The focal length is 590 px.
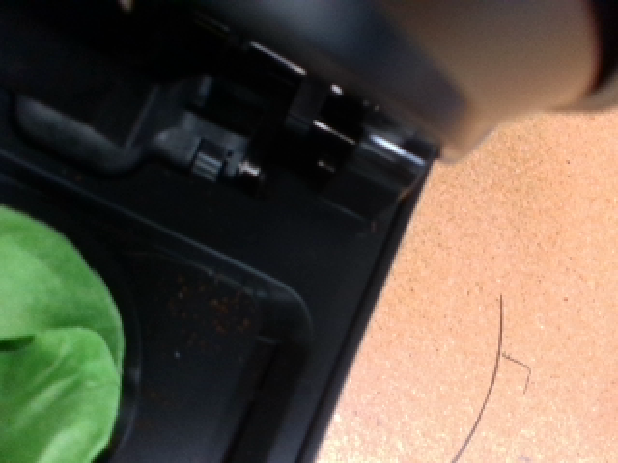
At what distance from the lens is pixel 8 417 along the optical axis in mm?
92

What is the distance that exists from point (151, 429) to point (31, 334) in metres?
0.026

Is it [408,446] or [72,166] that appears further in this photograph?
[408,446]

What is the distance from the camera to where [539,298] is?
41.5cm

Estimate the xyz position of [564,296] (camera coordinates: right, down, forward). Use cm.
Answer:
(17.4, 4.6, 42.0)

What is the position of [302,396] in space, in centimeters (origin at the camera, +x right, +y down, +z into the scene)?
(-0.3, 2.8, 10.0)

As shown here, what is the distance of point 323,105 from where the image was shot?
11.2 cm

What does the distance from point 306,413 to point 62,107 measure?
0.061 meters

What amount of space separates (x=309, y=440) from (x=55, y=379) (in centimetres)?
4.2

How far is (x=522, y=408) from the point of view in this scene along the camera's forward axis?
1.300 feet

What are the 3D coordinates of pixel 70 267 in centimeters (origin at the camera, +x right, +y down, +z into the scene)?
(-3.9, 0.6, 9.4)

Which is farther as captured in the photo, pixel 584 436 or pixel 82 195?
pixel 584 436

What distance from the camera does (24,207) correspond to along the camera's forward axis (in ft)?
0.319

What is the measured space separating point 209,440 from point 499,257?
34.4cm

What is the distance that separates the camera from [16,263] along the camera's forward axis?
92 mm

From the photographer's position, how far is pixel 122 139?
7.2cm

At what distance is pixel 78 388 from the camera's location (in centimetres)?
9.2

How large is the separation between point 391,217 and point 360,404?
0.937 feet

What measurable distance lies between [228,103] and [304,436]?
0.189 ft

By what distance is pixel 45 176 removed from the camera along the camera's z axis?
98 millimetres

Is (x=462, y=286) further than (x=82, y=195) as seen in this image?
Yes
